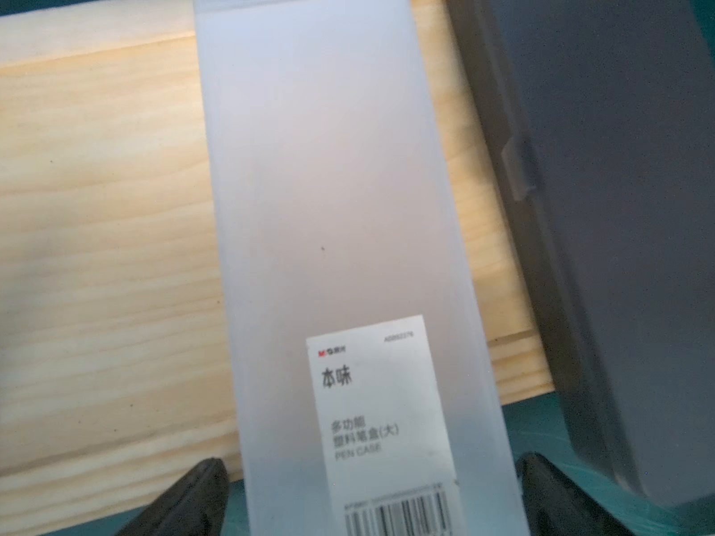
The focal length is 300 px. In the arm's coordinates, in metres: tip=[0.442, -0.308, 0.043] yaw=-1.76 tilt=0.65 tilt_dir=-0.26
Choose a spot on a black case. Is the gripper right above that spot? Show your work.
Black case: pixel (666, 291)
Spot straight below the gripper: (374, 455)
Gap right in the picture: about 0.087 m
Gap up in the picture: about 0.046 m
Picture right, in the arm's axes = (cos(yaw), sin(yaw)) = (cos(-1.76), sin(-1.76)) = (-0.188, -0.982)
Picture up, in the arm's axes = (-sin(yaw), cos(yaw)) = (0.982, -0.188)
Move = gap right * picture right + gap up * picture up = 0.087 * (-0.188, -0.982) + 0.046 * (0.982, -0.188) = (0.029, -0.094) m
Goal = tip + move = (0.442, -0.308) + (0.029, -0.094) = (0.471, -0.402) m
Distance to move = sqrt(0.029^2 + (-0.094)^2) = 0.098 m
Lined up (within 0.02 m)? 0.098 >= 0.02, so no
